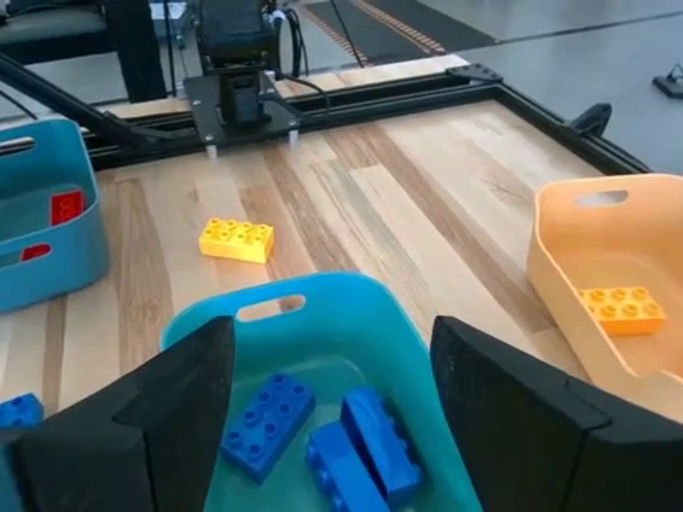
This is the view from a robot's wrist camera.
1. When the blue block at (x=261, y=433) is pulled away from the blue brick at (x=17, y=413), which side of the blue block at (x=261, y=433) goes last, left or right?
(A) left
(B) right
(A) left
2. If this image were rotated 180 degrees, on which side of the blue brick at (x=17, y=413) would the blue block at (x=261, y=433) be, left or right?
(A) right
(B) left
(B) left
